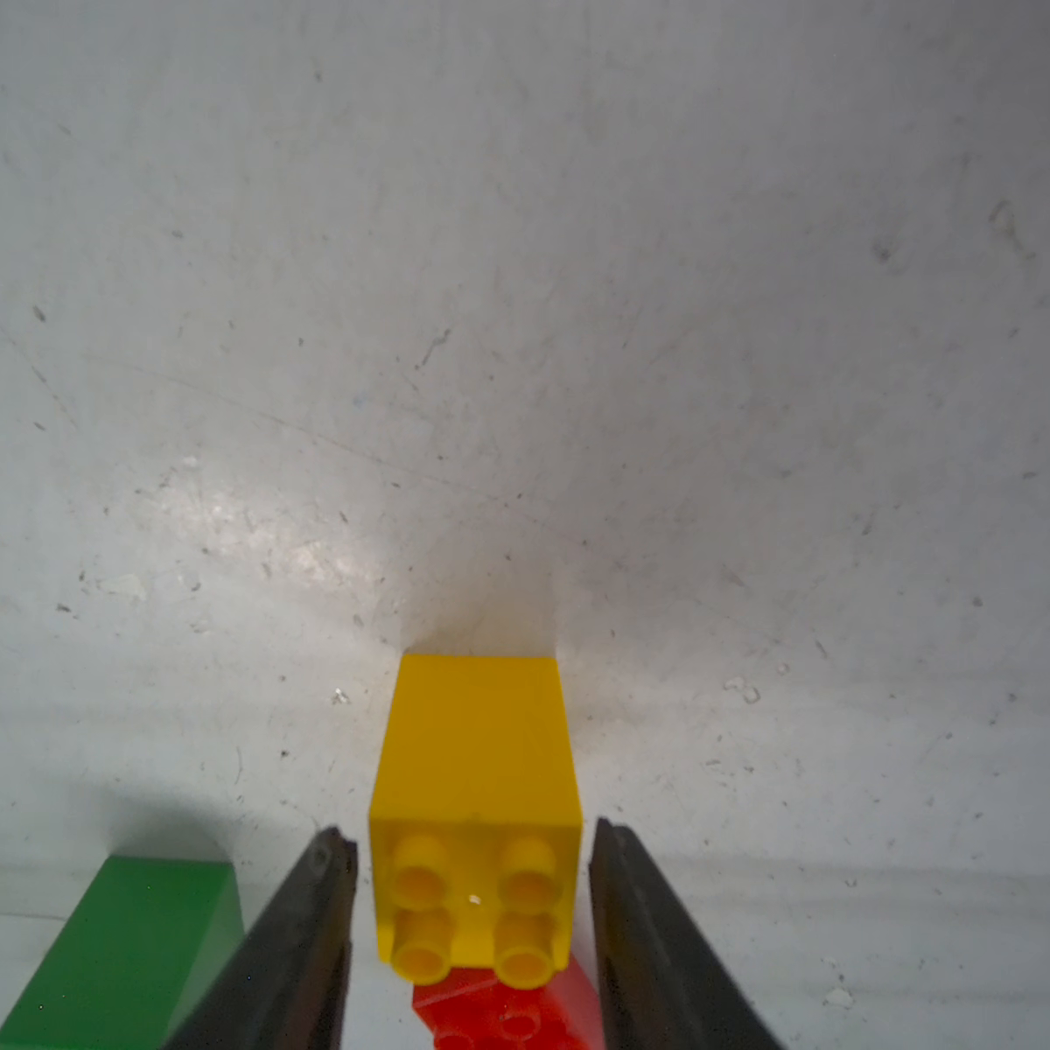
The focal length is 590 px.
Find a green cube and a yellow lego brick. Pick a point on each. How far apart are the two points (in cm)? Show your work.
Green cube: pixel (150, 938), depth ≈ 13.4 cm
Yellow lego brick: pixel (476, 822), depth ≈ 8.8 cm
Offset in the image plane ≈ 8.7 cm
Depth offset = 13.4 − 8.8 = 4.6 cm
Straight-line distance = √(offset in the image plane² + depth offset²) = √(8.7² + 4.6²) = 9.8 cm
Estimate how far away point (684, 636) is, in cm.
11.8
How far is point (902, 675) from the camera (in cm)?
12.1
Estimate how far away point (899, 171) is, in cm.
8.8
